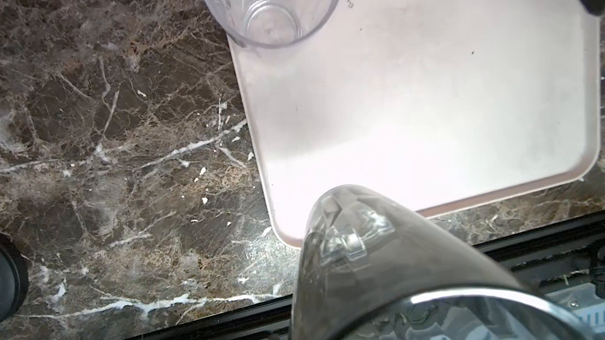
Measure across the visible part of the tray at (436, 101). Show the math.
Real size: about 39.5 cm
Opposite edges: (246, 115), (599, 33)
Size in pixels = sqrt((599 - 246)^2 + (115 - 33)^2) = 362 px
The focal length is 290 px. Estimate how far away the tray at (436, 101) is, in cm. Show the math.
Distance from the camera = focal length * real size / size in pixels = 290 * 39.5 / 362 = 31.6 cm
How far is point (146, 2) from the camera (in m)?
0.29
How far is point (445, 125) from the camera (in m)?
0.33
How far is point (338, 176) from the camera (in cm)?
32.9
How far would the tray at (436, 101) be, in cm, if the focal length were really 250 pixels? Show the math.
Distance from the camera = focal length * real size / size in pixels = 250 * 39.5 / 362 = 27.3 cm
